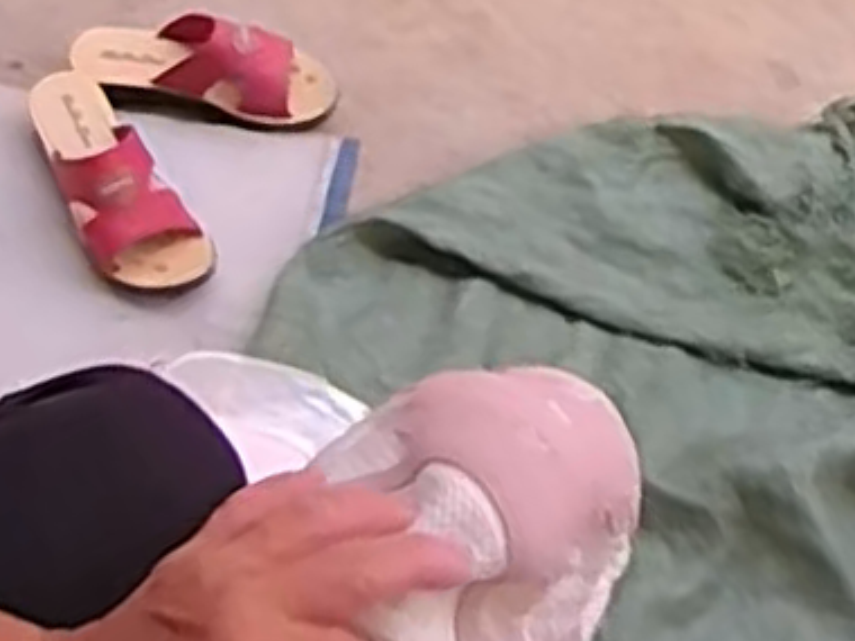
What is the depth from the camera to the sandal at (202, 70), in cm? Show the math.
Edge pixels: (74, 38), (335, 105)
True span across the line of sight ≈ 23.1 cm
Apparent span = sqrt((335 - 74)^2 + (105 - 38)^2) = 269 px
Focal length ≈ 1370 px
Distance = focal length * true span / apparent span = 1370 * 23.1 / 269 = 117.6 cm
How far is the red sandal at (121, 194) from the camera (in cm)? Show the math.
Edge pixels: (36, 82), (178, 291)
True span across the line of sight ≈ 20.5 cm
Apparent span = sqrt((178 - 36)^2 + (291 - 82)^2) = 253 px
Distance = focal length * true span / apparent span = 1370 * 20.5 / 253 = 111.0 cm
